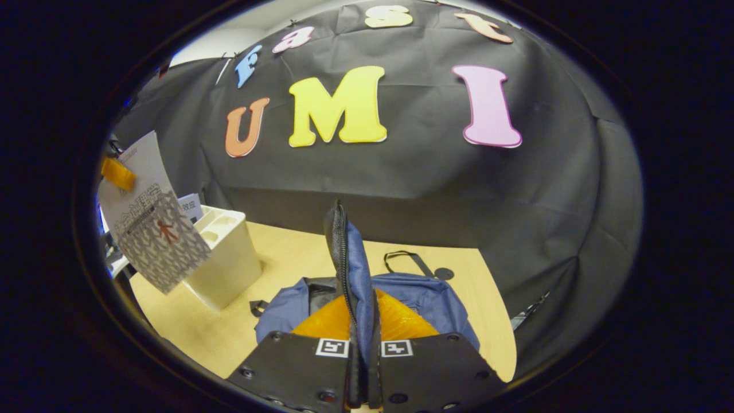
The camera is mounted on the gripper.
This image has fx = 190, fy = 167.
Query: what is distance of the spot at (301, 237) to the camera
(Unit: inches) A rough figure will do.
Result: Roughly 27 inches
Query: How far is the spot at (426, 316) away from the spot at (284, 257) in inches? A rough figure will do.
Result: Roughly 18 inches
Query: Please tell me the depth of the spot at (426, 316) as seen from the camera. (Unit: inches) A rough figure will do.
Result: Roughly 11 inches
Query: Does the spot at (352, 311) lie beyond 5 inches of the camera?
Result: No
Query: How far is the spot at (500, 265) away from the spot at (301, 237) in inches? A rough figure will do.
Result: Roughly 29 inches
